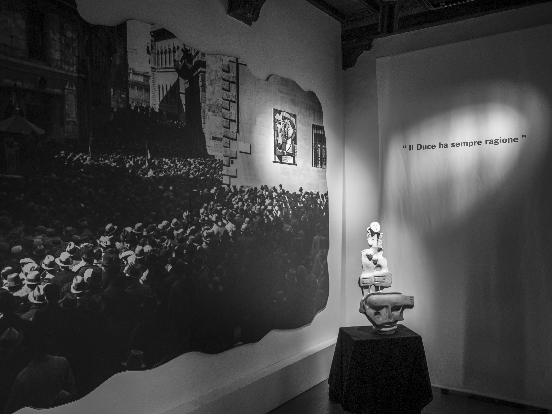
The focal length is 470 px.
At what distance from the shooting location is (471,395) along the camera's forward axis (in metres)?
3.93

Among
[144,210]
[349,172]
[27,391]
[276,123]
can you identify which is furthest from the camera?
[349,172]

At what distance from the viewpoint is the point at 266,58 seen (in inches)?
145

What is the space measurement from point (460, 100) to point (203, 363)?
9.77 ft

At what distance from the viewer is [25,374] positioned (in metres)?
2.09

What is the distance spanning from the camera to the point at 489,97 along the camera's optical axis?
12.7ft

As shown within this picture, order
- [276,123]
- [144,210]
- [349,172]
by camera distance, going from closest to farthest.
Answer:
[144,210], [276,123], [349,172]

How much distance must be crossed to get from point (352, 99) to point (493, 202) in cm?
168

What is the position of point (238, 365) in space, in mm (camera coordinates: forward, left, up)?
(3348, 266, -1135)

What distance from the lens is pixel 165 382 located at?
2777mm

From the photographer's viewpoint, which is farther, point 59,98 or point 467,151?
point 467,151

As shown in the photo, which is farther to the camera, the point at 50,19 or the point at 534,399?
the point at 534,399

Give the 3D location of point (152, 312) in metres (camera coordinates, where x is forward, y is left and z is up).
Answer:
(2.68, 0.71, -0.60)

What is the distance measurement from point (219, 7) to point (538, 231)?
2943 millimetres

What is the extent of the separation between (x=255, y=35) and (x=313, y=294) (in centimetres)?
224

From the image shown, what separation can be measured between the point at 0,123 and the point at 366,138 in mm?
3315

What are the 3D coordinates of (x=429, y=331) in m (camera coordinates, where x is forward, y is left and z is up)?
(4.12, -1.35, -1.10)

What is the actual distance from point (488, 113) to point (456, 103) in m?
0.28

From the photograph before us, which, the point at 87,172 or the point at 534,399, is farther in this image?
the point at 534,399

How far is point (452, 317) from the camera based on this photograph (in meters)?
4.01

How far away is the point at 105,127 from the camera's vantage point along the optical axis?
243cm

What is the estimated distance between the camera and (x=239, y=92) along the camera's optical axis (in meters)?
3.38

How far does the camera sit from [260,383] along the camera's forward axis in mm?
3430
